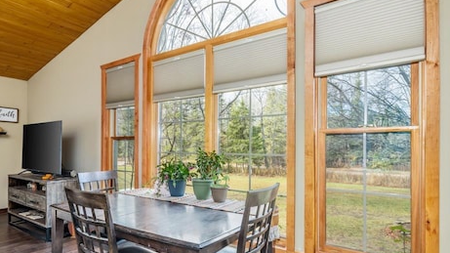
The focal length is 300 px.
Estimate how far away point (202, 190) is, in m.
2.412
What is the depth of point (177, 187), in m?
2.555
